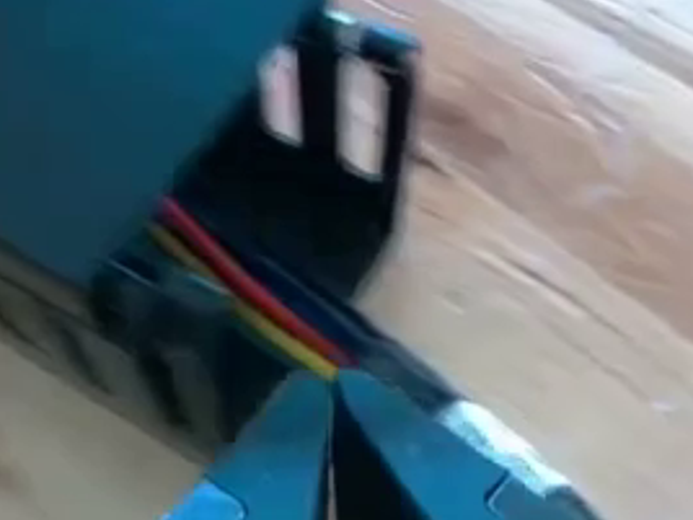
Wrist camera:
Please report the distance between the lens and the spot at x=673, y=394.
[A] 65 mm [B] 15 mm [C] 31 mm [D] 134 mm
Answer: [D]
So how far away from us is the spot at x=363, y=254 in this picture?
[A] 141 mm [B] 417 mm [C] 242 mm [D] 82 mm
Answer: [A]
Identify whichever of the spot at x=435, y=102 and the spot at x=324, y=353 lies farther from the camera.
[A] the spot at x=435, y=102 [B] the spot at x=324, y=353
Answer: [A]
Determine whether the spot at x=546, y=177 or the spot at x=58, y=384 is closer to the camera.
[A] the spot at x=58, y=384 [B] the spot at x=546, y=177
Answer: [A]
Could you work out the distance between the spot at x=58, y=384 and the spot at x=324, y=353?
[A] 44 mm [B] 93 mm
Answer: [A]
